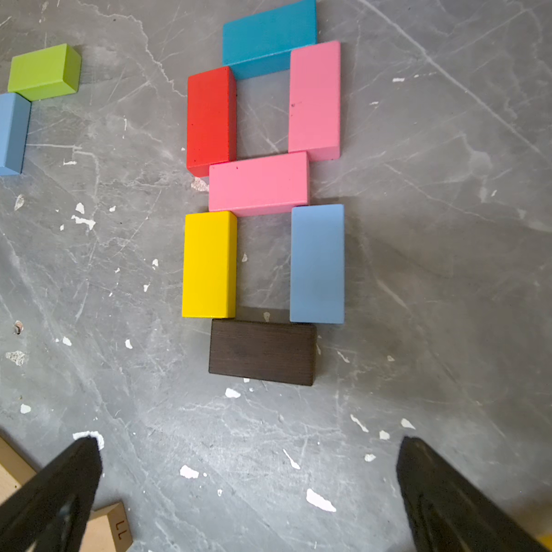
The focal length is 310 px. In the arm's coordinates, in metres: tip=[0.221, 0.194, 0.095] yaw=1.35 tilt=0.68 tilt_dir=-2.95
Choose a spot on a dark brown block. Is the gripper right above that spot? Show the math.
Dark brown block: at (261, 352)
Spot straight below the gripper: (290, 396)
Error right in the picture ≈ -0.013 m
Error up in the picture ≈ 0.024 m
Picture right, in the arm's axes = (cos(yaw), sin(yaw)) = (cos(1.35), sin(1.35)) = (0.219, 0.976)
Picture up, in the arm's axes = (-sin(yaw), cos(yaw)) = (-0.976, 0.219)
Move = error right * picture right + error up * picture up = -0.013 * (0.219, 0.976) + 0.024 * (-0.976, 0.219) = (-0.026, -0.007) m
New position = tip + move = (0.221, 0.194) + (-0.026, -0.007) = (0.195, 0.187) m
Distance to move = sqrt((-0.026)^2 + (-0.007)^2) = 0.027 m
Lined up (within 0.02 m)? 0.027 >= 0.02, so no
